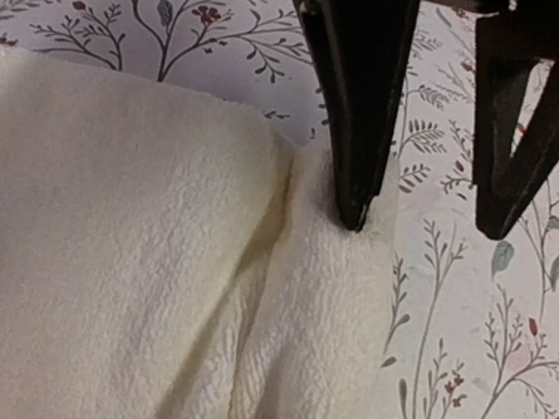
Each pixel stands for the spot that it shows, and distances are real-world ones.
Going straight from the point at 501,126 to the point at 545,254 covers 10.2 centimeters.
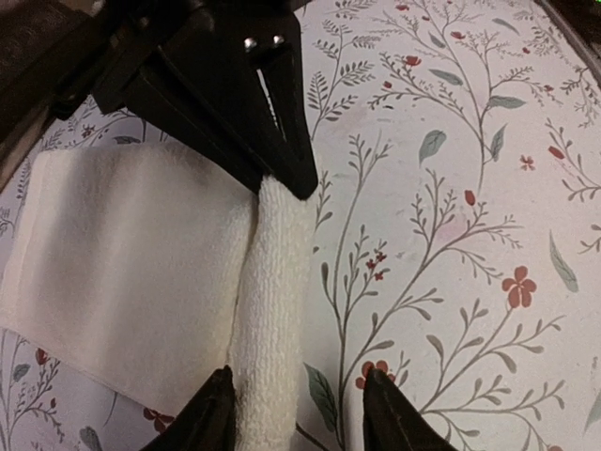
Going straight from the point at 470,178 to the point at 249,122 covers 10.9 centimeters.
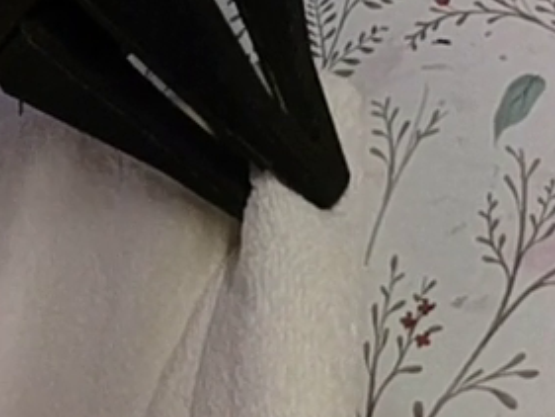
Going straight from the point at 455,117 to the point at 473,113 covers 0.5 centimeters.
